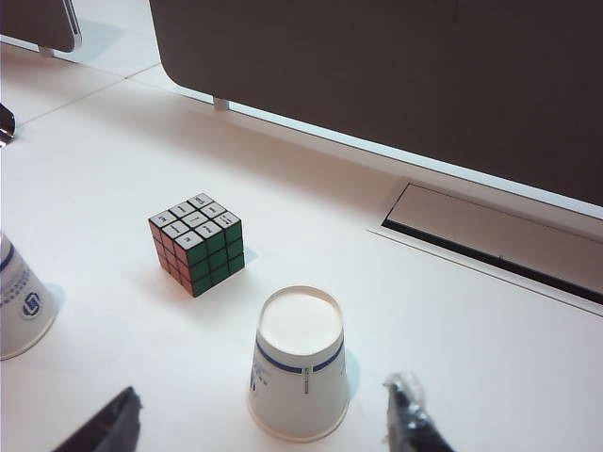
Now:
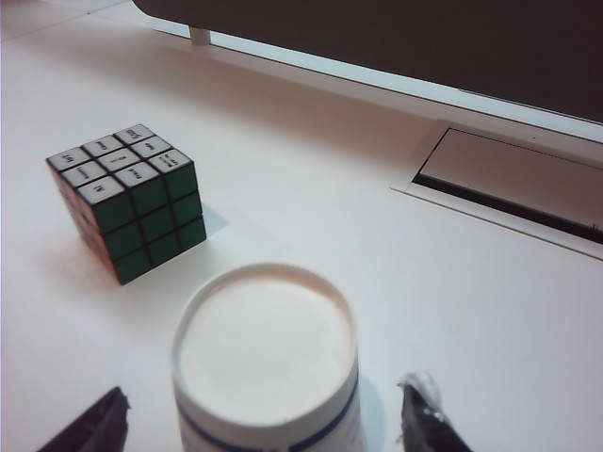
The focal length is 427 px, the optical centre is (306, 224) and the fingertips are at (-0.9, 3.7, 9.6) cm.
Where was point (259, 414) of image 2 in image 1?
[300, 350]
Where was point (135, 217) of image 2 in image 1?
[207, 256]
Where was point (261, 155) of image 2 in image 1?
[276, 205]
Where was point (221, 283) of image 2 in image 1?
[275, 297]
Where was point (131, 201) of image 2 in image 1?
[206, 247]
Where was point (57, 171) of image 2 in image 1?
[158, 228]
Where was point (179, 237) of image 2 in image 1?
[229, 266]
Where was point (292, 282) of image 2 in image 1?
[312, 296]
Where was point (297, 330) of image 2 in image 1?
[315, 317]
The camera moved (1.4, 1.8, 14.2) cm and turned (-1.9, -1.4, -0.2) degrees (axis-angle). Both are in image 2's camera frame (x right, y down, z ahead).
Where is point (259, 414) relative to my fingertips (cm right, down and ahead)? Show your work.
In image 1: (300, 350)
Lens distortion: small
Corrected for the turn = (300, 350) rotated by (1.9, 1.4, 0.2) degrees = (310, 335)
Shift in y = 335 - 414 = -79 px
Pixels from centre = 335 - 224 = 111 px
Depth = (focal length * move down - pixels from centre * move ahead) / shift = (427 * 1.8 - 111 * 14.2) / (-79) = (768.6 - 1576.2) / (-79) = -807.6 / (-79) = 10.2 cm
Right of the camera = (x - centre x) * depth / focal length = (259 - 306) * 10.2 / 427 = -1.1 cm
Down from the camera = (y - centre y) * depth / focal length = (414 - 224) * 10.2 / 427 = 4.5 cm
From the fingertips = (right, down, depth) - fingertips = (-1.1, 4.5, 10.2) - (-0.9, 3.7, 9.6) = (-0.2, 0.8, 0.6) cm
Between the fingers? maybe
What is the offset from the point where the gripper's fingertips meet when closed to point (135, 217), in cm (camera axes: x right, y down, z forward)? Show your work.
In image 1: (207, 256)
Lens distortion: small
Corrected for the turn = (207, 256) rotated by (1.9, 1.4, 0.2) degrees = (218, 241)
Shift in x = 218 - 135 = 83 px
Pixels from centre = 218 - 306 = -88 px
Depth = (focal length * move right - pixels from centre * move ahead) / shift = (427 * 1.4 - (-88) * 14.2) / 83 = (597.8 - (-1249.6)) / 83 = 1847.4 / 83 = 22.3 cm
Right of the camera = (x - centre x) * depth / focal length = (135 - 306) * 22.3 / 427 = -8.9 cm
Down from the camera = (y - centre y) * depth / focal length = (217 - 224) * 22.3 / 427 = -0.4 cm
From the fingertips = (right, down, depth) - fingertips = (-8.9, -0.4, 22.3) - (-0.9, 3.7, 9.6) = (-8.0, -4.1, 12.7) cm
Between the fingers? no
